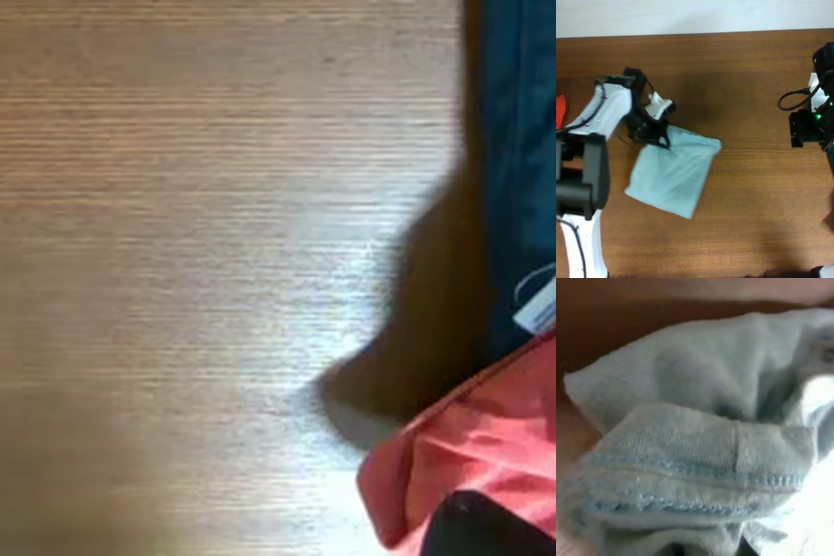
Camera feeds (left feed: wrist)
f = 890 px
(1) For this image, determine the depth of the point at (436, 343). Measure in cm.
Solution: About 36.0 centimetres.
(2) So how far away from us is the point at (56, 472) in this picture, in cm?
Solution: About 35.6 centimetres.
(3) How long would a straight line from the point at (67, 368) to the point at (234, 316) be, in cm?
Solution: About 6.7 centimetres.
